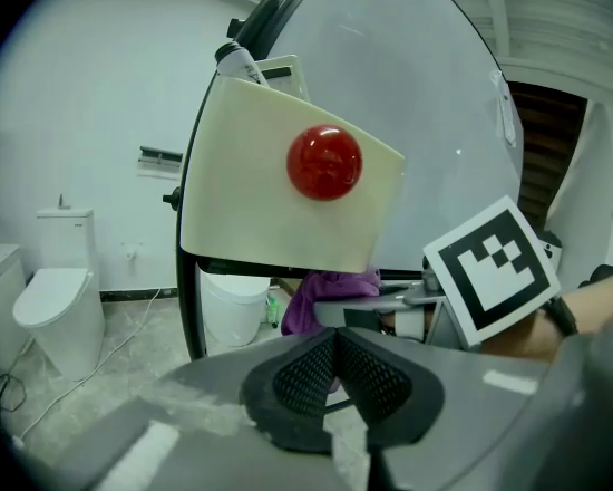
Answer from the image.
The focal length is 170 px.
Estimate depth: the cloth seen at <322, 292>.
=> 16.2 cm.
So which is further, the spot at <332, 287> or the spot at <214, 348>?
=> The spot at <214, 348>.
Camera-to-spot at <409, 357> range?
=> 6.2 cm.
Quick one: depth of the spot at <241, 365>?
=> 6.6 cm.
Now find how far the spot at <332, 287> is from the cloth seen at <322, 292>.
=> 1.2 cm.
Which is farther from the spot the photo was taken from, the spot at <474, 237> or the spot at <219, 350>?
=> The spot at <219, 350>.
